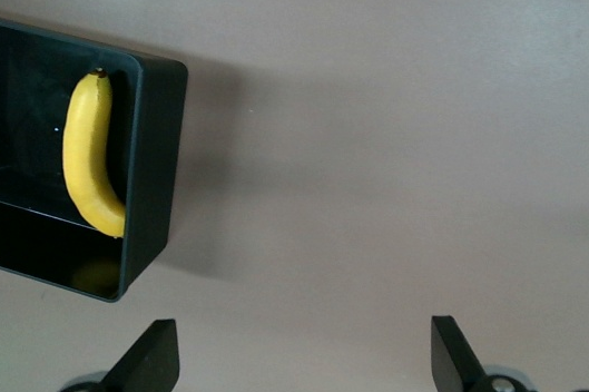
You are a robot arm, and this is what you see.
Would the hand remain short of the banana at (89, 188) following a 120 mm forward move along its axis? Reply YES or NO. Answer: YES
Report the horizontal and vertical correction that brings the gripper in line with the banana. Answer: left: 247 mm, up: 4 mm
